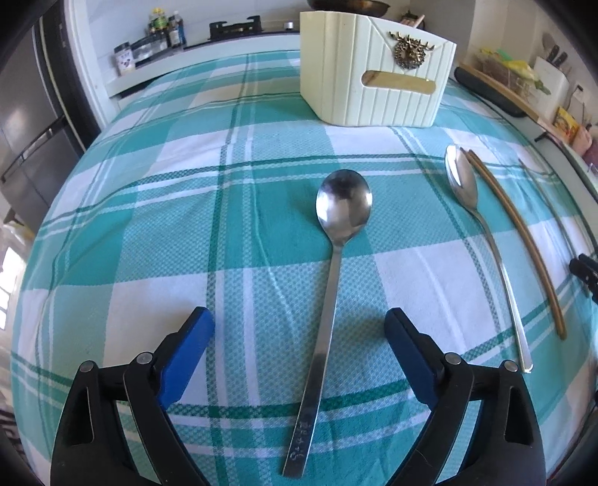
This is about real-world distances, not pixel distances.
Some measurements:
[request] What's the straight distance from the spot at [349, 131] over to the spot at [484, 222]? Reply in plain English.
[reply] The distance is about 6.2 inches.
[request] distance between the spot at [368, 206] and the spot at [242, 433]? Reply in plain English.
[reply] Around 5.8 inches.
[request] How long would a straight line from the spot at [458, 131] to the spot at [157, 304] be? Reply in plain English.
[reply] approx 15.3 inches
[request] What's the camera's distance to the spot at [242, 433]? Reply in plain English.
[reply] I'd say 3.2 inches.
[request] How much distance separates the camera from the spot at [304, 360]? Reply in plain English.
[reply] The depth is 4.0 inches.
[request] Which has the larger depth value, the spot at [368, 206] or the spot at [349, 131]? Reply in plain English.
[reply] the spot at [349, 131]
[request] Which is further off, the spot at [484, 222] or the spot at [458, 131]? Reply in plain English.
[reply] The more distant is the spot at [458, 131].
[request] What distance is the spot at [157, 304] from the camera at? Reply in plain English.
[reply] It's roughly 4.6 inches from the lens.
